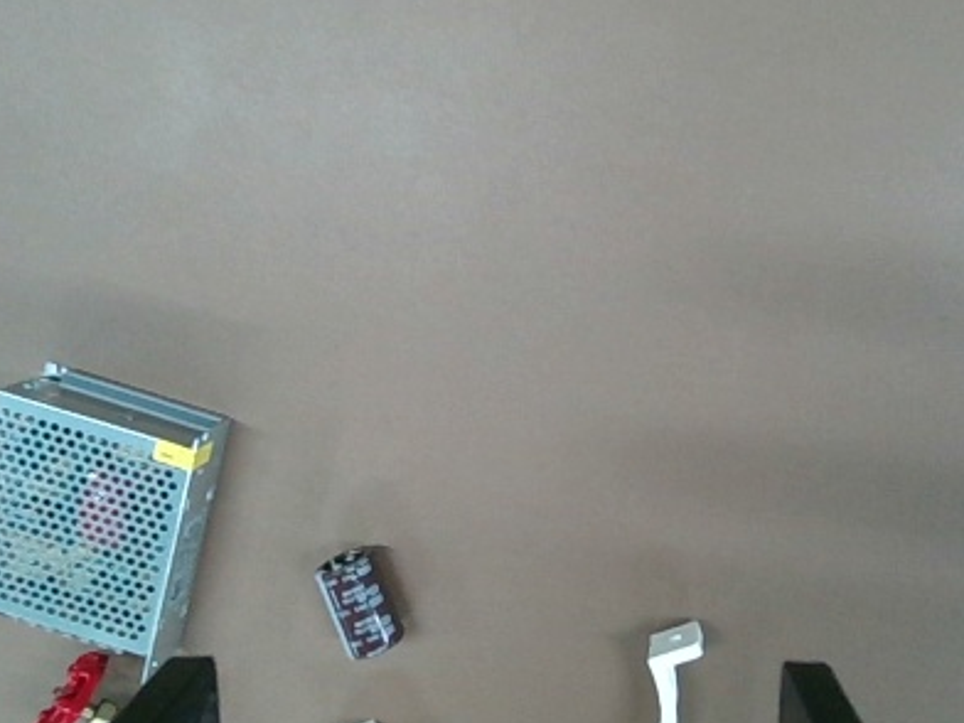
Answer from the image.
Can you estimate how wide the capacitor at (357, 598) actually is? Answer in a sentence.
The span of the capacitor at (357, 598) from edge to edge is 2.9 cm.
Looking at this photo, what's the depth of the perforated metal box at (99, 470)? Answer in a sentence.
Measured from the camera, the perforated metal box at (99, 470) is 44.1 cm away.
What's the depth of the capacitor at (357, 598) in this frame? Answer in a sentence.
The z-distance from the camera to the capacitor at (357, 598) is 45.5 cm.
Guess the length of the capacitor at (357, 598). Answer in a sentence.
The span of the capacitor at (357, 598) along its longest direction is 4.9 cm.
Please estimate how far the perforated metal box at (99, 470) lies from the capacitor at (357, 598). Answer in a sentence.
distance from the perforated metal box at (99, 470) to the capacitor at (357, 598) is roughly 13.4 cm
